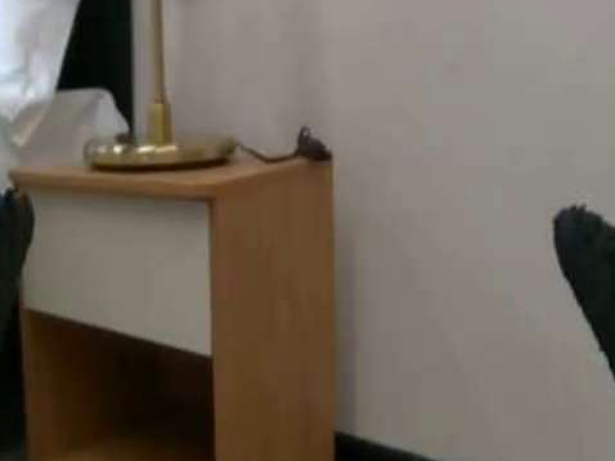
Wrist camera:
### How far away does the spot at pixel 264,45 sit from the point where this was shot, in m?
1.163 metres.

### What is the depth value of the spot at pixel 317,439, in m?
1.022 metres.

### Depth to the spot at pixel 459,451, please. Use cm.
107.3 centimetres.

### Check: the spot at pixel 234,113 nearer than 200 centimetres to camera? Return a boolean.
True

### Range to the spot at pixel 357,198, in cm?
110.7 centimetres.

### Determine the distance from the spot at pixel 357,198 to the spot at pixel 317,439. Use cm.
31.4 centimetres.

